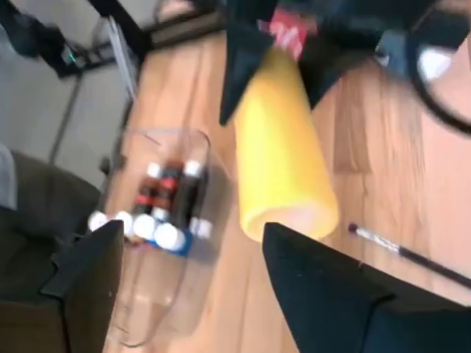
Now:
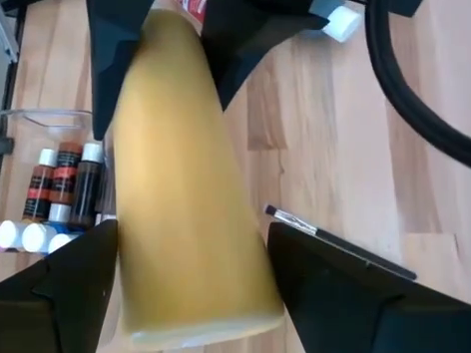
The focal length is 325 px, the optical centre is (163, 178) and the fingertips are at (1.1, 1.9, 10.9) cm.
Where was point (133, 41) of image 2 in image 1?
[254, 64]
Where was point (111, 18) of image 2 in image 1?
[245, 47]
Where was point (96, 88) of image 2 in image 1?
[228, 90]
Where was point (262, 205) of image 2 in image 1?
[345, 223]
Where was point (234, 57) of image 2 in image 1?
[321, 77]
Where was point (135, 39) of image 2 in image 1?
[256, 63]
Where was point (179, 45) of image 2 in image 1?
[285, 69]
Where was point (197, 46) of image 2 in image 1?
[297, 71]
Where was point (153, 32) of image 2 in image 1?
[267, 60]
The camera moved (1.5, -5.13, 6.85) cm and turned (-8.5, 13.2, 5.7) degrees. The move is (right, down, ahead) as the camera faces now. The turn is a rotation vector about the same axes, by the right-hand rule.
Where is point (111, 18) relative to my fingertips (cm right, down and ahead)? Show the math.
In image 1: (245, 47)
Lens distortion: small
With the camera's turn undone = (245, 47) rotated by (8.5, -13.2, -5.7) degrees = (155, -13)
Shift in x = 155 − 111 = 44 px
Pixels from centre = 155 − 163 = -8 px
Depth = (focal length × move right − pixels from centre × move ahead) ÷ shift = (325 × 1.5 − (-8) × 6.85) ÷ 44 = (487.5 − (-54.8)) ÷ 44 = 542.3 ÷ 44 = 12.3 cm
Right of the camera = (x − centre x) × depth ÷ focal length = (111 − 163) × 12.3 ÷ 325 = -2.0 cm
Down from the camera = (y − centre y) × depth ÷ focal length = (18 − 178) × 12.3 ÷ 325 = -6.1 cm
From the fingertips = (right, down, depth) − fingertips = (-2.0, -6.1, 12.3) − (1.1, 1.9, 10.9) = (-3.1, -8.0, 1.4) cm
Between the fingers? no
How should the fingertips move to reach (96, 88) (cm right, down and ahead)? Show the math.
In image 1: (228, 90)
Lens distortion: small
With the camera's turn undone = (228, 90) rotated by (8.5, -13.2, -5.7) degrees = (142, 35)
Shift in y = 35 − 88 = -53 px
Pixels from centre = 35 − 178 = -143 px
Depth = (focal length × move down − pixels from centre × move ahead) ÷ shift = (325 × (-5.13) − (-143) × 6.85) ÷ (-53) = (-1667.25 − (-979.55)) ÷ (-53) = -687.7 ÷ (-53) = 13.0 cm
Right of the camera = (x − centre x) × depth ÷ focal length = (96 − 163) × 13.0 ÷ 325 = -2.7 cm
Down from the camera = (y − centre y) × depth ÷ focal length = (88 − 178) × 13.0 ÷ 325 = -3.6 cm
From the fingertips = (right, down, depth) − fingertips = (-2.7, -3.6, 13.0) − (1.1, 1.9, 10.9) = (-3.8, -5.5, 2.1) cm
Between the fingers? no
